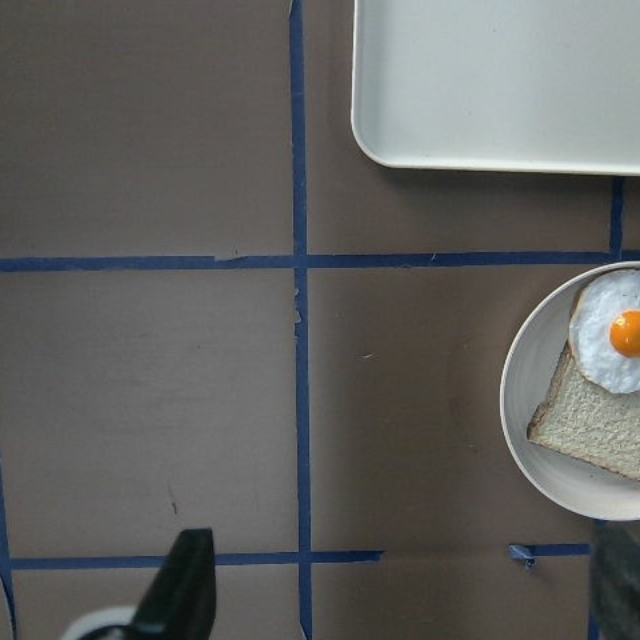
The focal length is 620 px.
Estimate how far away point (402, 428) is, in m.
0.485
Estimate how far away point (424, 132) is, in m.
0.453
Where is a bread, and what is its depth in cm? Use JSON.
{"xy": [619, 432], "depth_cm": 47.1}
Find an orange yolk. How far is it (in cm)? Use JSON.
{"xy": [634, 327], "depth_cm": 44.3}
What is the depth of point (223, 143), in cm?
45.2
